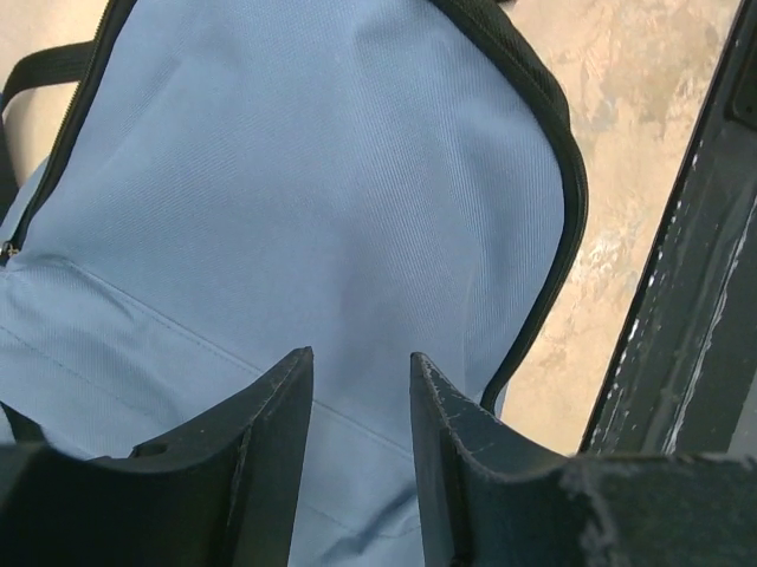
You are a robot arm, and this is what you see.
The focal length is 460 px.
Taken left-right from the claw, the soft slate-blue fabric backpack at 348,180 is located 0.6 centimetres to the left.
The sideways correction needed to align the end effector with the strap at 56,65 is 24.4 centimetres to the left.
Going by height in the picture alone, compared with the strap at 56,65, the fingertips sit lower.
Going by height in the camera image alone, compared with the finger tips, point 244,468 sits lower.
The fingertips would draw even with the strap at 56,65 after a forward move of 28.3 centimetres.
